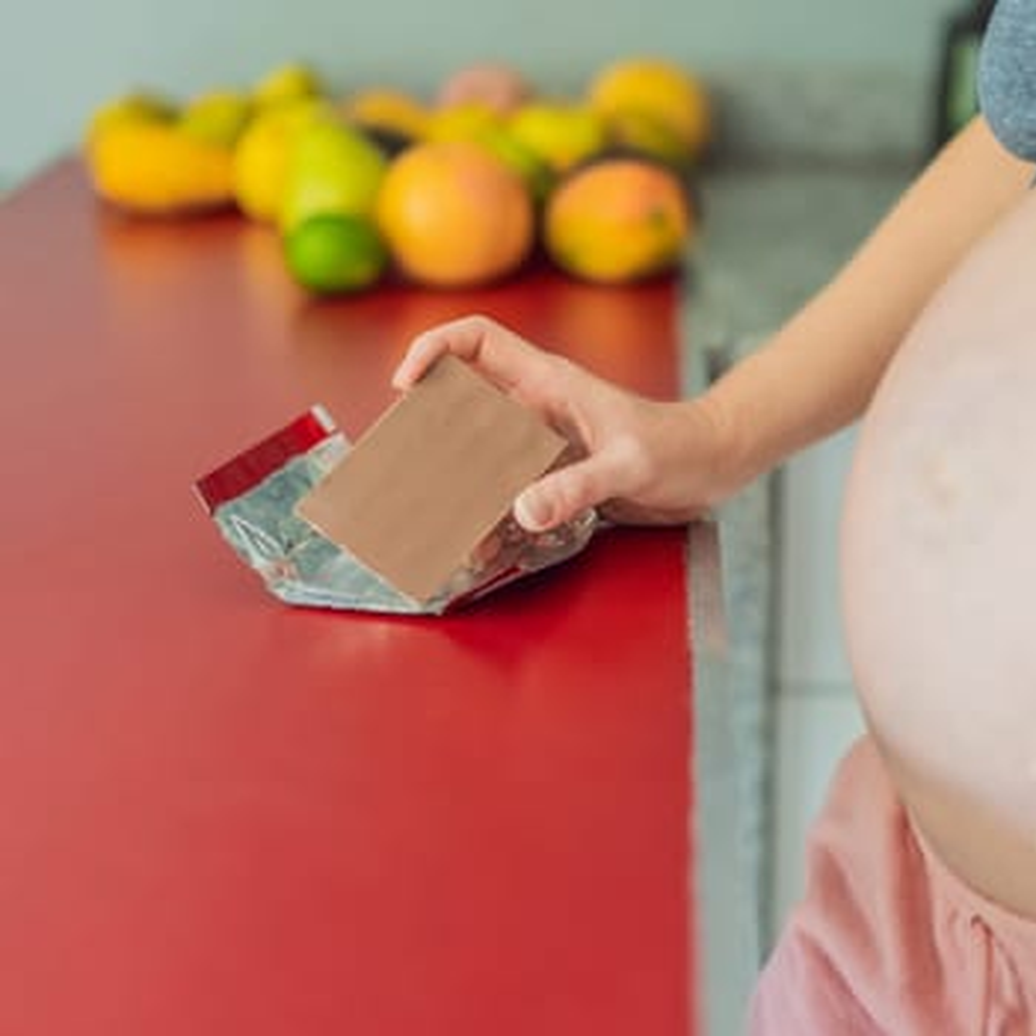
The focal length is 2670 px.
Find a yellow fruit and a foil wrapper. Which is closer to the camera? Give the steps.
Yellow fruit: pixel (454, 214), depth ≈ 151.9 cm
Foil wrapper: pixel (327, 563), depth ≈ 114.6 cm
Depths: 114.6 < 151.9
Closer to the camera: foil wrapper
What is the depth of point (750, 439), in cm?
121.8
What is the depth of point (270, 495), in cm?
116.0
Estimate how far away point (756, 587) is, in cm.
169.7
